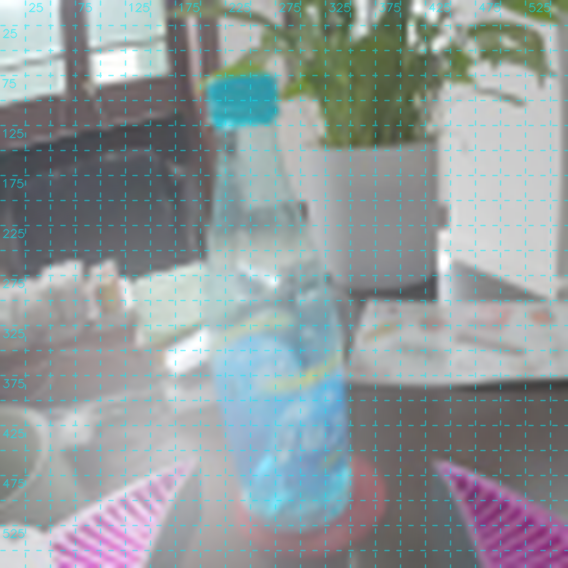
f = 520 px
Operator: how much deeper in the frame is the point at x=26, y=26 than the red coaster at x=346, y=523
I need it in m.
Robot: 2.713
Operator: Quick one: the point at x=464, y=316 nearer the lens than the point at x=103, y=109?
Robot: yes
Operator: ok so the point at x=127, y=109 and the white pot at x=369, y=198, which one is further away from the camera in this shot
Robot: point at x=127, y=109
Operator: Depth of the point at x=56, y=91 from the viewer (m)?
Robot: 3.221
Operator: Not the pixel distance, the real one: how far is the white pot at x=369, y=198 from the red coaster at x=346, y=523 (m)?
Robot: 0.337
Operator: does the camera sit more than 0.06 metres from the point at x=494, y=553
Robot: yes
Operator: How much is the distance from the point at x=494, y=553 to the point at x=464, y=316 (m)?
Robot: 0.387
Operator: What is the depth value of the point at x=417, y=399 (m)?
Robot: 0.361
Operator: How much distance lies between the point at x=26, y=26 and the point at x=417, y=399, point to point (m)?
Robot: 3.745
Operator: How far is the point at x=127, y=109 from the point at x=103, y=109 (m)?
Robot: 0.173
